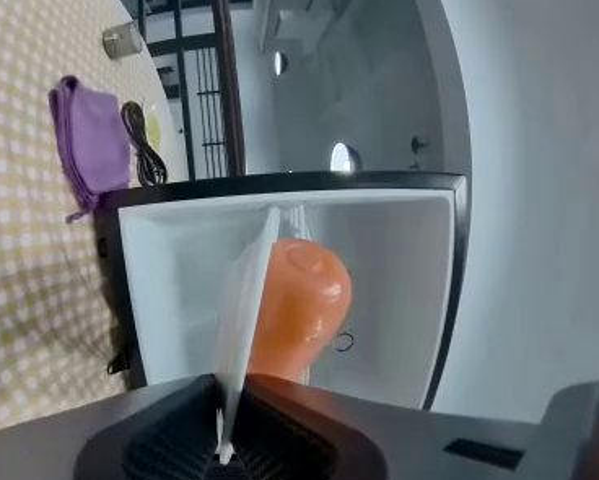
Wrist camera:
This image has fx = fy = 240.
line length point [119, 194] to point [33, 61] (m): 0.155
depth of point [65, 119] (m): 0.145
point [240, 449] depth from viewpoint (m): 0.085
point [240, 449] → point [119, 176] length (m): 0.283
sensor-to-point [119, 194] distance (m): 0.211
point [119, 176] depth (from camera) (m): 0.225
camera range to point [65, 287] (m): 0.143
